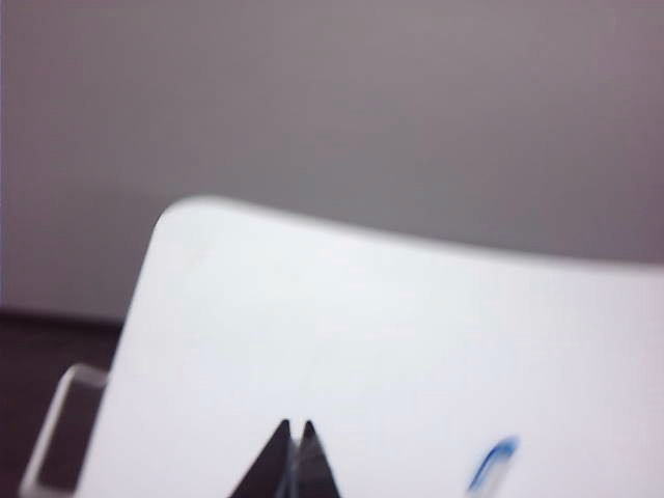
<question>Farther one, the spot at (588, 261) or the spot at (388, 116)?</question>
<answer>That's the spot at (588, 261).</answer>
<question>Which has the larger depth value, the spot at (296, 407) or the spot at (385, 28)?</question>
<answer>That's the spot at (385, 28).</answer>
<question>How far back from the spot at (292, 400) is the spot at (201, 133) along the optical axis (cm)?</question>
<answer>45.5 cm farther.</answer>
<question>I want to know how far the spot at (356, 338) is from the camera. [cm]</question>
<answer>Maybe 37.8 cm.</answer>
